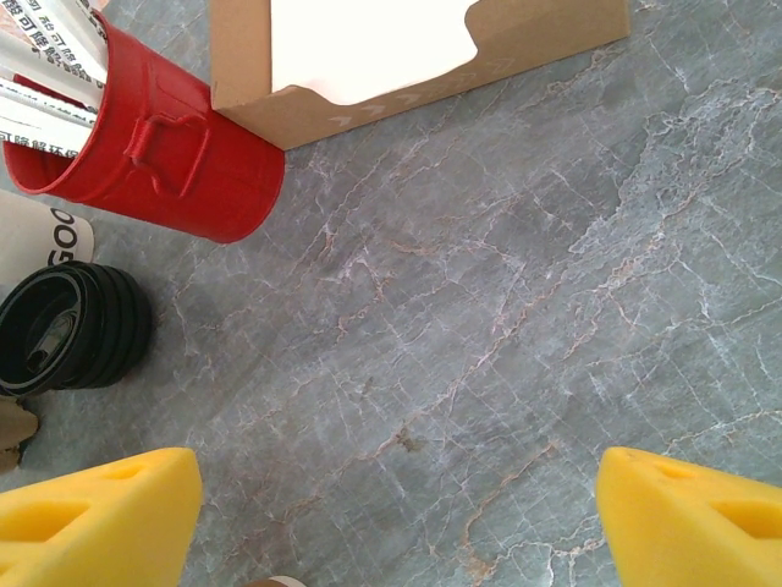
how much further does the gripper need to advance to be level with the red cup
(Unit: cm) 17.1 cm
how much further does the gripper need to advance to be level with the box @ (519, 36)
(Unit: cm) 16.8 cm
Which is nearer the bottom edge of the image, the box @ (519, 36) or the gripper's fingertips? the gripper's fingertips
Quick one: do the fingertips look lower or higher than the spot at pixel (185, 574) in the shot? higher
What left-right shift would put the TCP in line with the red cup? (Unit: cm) left: 11.5 cm
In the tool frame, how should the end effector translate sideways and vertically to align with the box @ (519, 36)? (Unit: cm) right: 5.4 cm / up: 8.1 cm
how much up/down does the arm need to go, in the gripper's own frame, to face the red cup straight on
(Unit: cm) up: 2.6 cm
